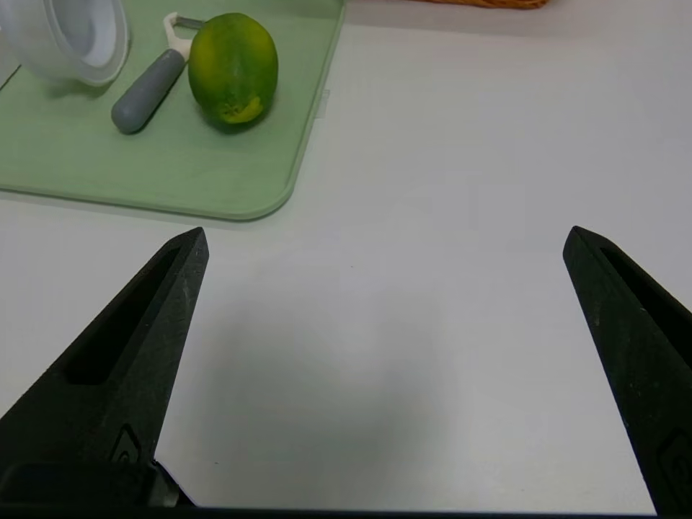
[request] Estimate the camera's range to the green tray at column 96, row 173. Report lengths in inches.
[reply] about 13.1 inches
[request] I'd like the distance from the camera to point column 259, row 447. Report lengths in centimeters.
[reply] about 24.0 centimeters
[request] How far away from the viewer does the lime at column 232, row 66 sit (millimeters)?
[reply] about 300 millimeters
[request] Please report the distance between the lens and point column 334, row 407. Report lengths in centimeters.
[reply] about 24.9 centimeters
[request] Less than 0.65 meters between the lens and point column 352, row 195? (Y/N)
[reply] Y
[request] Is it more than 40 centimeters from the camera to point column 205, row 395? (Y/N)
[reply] N
